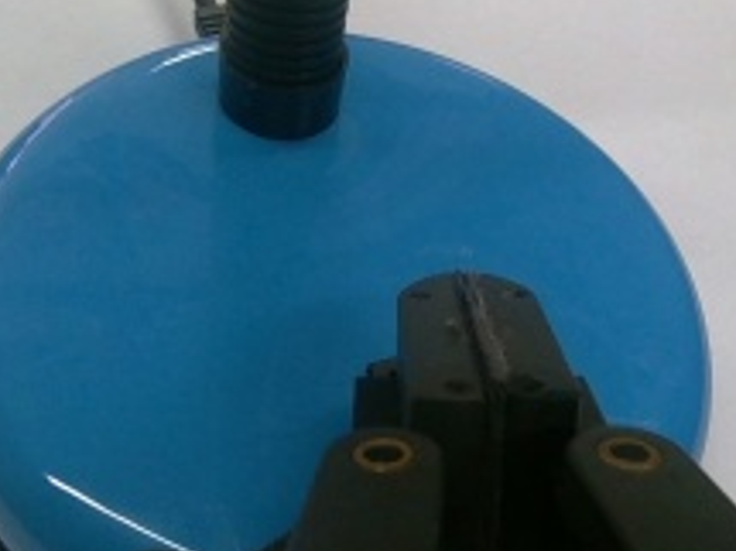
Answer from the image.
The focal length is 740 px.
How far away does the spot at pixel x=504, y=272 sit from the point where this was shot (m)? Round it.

0.13m

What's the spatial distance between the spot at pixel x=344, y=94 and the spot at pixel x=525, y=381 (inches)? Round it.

4in

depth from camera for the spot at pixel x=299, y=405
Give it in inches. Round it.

4in

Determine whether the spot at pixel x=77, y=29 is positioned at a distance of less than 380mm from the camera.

yes

